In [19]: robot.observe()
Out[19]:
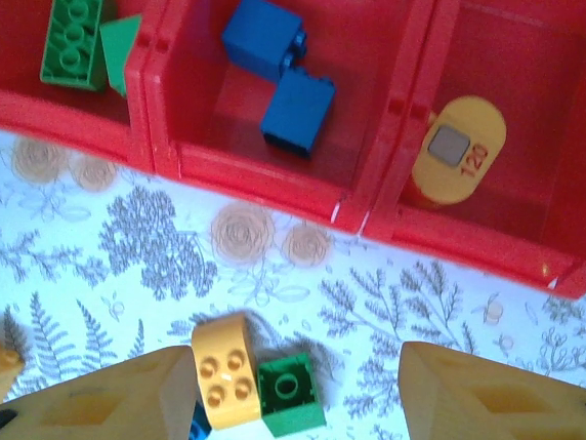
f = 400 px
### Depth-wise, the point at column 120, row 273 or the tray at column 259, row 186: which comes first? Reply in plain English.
From the camera's viewpoint, the closer of the point at column 120, row 273 and the tray at column 259, row 186 is the tray at column 259, row 186.

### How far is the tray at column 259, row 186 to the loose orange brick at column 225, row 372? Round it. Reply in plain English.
The distance separating the tray at column 259, row 186 and the loose orange brick at column 225, row 372 is roughly 11cm.

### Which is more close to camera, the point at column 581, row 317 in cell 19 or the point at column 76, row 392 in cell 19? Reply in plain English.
Between the point at column 76, row 392 in cell 19 and the point at column 581, row 317 in cell 19, the nearer to the camera turns out to be the point at column 76, row 392 in cell 19.

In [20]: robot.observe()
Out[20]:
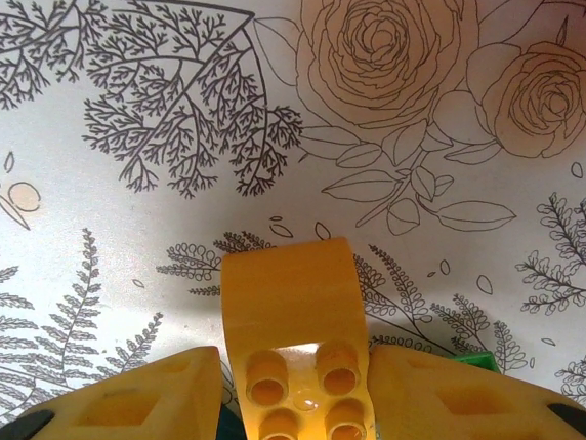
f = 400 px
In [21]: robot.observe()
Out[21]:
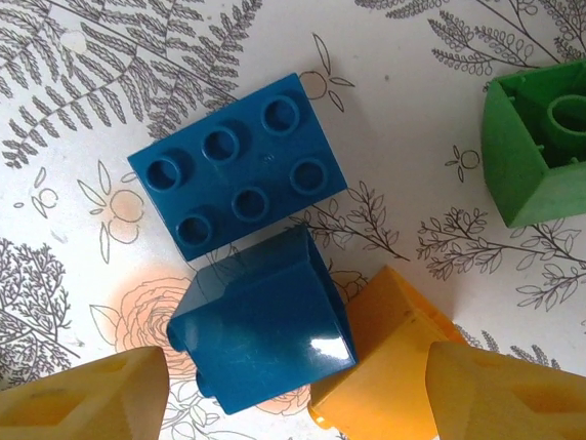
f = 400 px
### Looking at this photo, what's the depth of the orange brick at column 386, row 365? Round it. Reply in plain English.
The camera is separated from the orange brick at column 386, row 365 by 10cm.

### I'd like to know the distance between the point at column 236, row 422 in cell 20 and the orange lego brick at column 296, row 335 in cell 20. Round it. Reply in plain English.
Going straight from the point at column 236, row 422 in cell 20 to the orange lego brick at column 296, row 335 in cell 20 covers 5cm.

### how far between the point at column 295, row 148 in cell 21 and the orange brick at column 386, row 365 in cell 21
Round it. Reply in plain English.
The distance separating the point at column 295, row 148 in cell 21 and the orange brick at column 386, row 365 in cell 21 is roughly 6cm.

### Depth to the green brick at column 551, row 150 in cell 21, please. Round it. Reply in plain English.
Looking through the camera, the green brick at column 551, row 150 in cell 21 is about 10cm away.

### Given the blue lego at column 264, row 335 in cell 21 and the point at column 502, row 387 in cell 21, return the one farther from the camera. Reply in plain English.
Of the blue lego at column 264, row 335 in cell 21 and the point at column 502, row 387 in cell 21, the more distant from the viewpoint is the blue lego at column 264, row 335 in cell 21.

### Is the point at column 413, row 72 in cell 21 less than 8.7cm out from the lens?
no

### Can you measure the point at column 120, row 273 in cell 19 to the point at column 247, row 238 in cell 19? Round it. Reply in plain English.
A straight line from the point at column 120, row 273 in cell 19 to the point at column 247, row 238 in cell 19 would be 8cm long.

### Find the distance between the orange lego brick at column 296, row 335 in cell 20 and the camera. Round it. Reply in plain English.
The orange lego brick at column 296, row 335 in cell 20 has a depth from the camera of 9cm.

